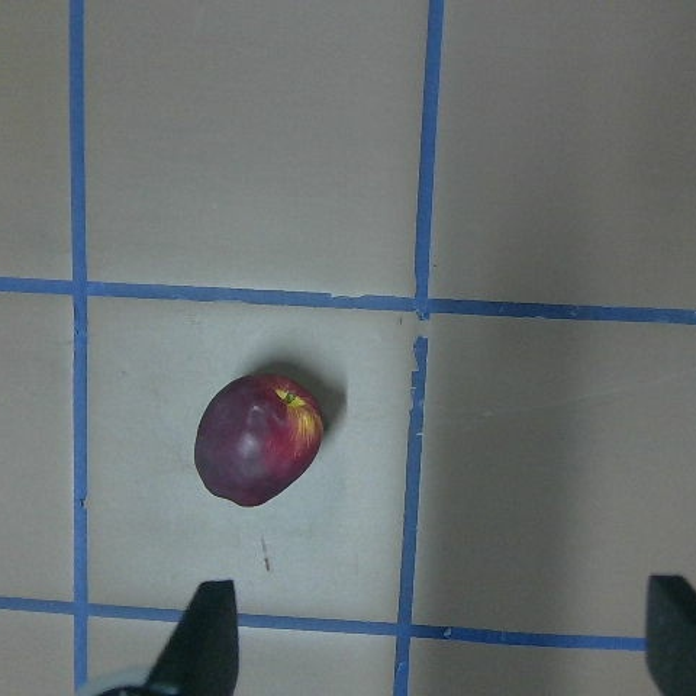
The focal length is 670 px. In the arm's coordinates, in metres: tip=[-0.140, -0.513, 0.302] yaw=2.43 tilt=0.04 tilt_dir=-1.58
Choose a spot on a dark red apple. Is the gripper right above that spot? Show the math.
Dark red apple: at (255, 437)
Where the gripper would land: (418, 395)
Gap right in the image ≈ -0.100 m
Gap up in the image ≈ -0.015 m
Image right, in the arm's axes = (cos(yaw), sin(yaw)) = (cos(2.43), sin(2.43)) = (-0.757, 0.653)
Image up, in the arm's axes = (-sin(yaw), cos(yaw)) = (-0.653, -0.757)
Move = gap right · image right + gap up · image up = -0.100 · (-0.757, 0.653) + (-0.015) · (-0.653, -0.757) = (0.085, -0.054) m
New position = tip + move = (-0.140, -0.513) + (0.085, -0.054) = (-0.055, -0.567) m
Length of the move = √(0.085² + (-0.054)²) = 0.101 m
Lined up (within 0.02 m)? 0.101 ≥ 0.02, so no
